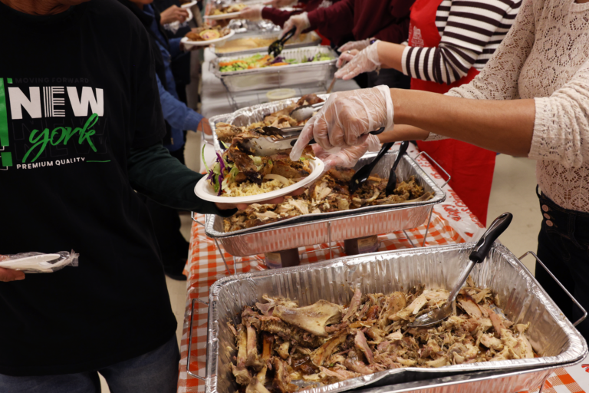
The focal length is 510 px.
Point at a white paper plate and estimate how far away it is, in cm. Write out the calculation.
Pixel: (212, 196)
Endpoints: (199, 196), (321, 173)
Size in pixels = sqrt((321 - 199)**2 + (196 - 173)**2) = 124 px
Actual size ~ 21.5 cm
Distance = focal length * actual size / size in pixels = 510 * 21.5 / 124 = 88.4 cm
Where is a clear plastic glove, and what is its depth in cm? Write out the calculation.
Pixel: (347, 119)
Endpoints: (291, 152), (390, 98)
Size in pixels = sqrt((390 - 291)**2 + (152 - 98)**2) = 113 px
Actual size ~ 18.0 cm
Distance = focal length * actual size / size in pixels = 510 * 18.0 / 113 = 81.2 cm
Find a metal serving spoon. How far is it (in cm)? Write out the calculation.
Pixel: (464, 275)
Endpoints: (424, 326), (510, 213)
Size in pixels = sqrt((510 - 424)**2 + (326 - 213)**2) = 142 px
Actual size ~ 23.5 cm
Distance = focal length * actual size / size in pixels = 510 * 23.5 / 142 = 84.4 cm
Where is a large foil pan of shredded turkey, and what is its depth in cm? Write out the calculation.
Pixel: (336, 220)
Endpoints: (223, 246), (442, 190)
Size in pixels = sqrt((442 - 223)**2 + (246 - 190)**2) = 226 px
Actual size ~ 43.9 cm
Distance = focal length * actual size / size in pixels = 510 * 43.9 / 226 = 99.1 cm
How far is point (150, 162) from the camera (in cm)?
93.0
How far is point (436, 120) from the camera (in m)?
0.768
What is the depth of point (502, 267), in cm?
88.7
